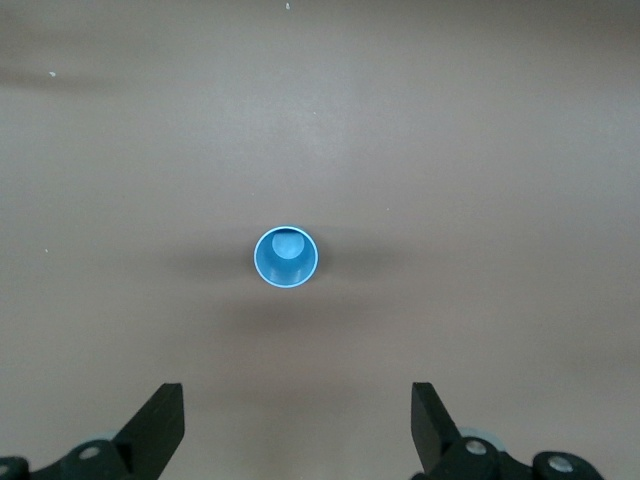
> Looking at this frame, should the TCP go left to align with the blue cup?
Yep
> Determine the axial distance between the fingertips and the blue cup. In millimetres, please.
402mm
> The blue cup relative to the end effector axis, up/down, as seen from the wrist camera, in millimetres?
12mm up
